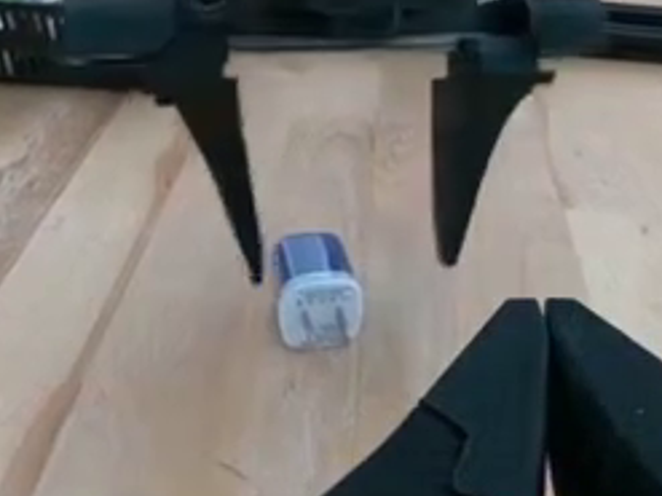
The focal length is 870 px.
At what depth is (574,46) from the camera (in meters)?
0.29

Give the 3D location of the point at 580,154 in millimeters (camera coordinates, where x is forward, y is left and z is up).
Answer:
(463, -137, 52)

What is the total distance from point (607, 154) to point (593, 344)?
401mm

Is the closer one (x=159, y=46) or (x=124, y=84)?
(x=159, y=46)

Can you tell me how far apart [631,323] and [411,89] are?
0.23 meters

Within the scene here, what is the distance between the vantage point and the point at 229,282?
1.193 ft

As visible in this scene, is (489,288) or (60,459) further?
(489,288)

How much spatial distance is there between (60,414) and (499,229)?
0.660 ft

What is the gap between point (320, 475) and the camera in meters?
0.28

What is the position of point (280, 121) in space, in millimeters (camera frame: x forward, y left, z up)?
(487, 27, 70)

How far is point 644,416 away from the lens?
0.07 m

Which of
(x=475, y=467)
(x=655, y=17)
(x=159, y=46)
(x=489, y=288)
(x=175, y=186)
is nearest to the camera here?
(x=475, y=467)

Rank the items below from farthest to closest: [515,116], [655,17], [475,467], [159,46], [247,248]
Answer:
[655,17], [515,116], [247,248], [159,46], [475,467]

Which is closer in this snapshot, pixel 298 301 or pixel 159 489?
pixel 159 489

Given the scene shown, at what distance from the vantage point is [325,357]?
1.068 ft

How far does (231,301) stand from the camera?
35.4cm

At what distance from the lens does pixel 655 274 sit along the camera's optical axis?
37.0 centimetres

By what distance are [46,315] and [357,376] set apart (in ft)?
0.39

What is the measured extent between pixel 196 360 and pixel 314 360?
0.137 ft

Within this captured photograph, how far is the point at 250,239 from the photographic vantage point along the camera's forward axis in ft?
1.01

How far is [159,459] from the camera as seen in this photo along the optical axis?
28.7 cm

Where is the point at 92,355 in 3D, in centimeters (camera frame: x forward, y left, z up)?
(32.7, 8.3, -3.7)
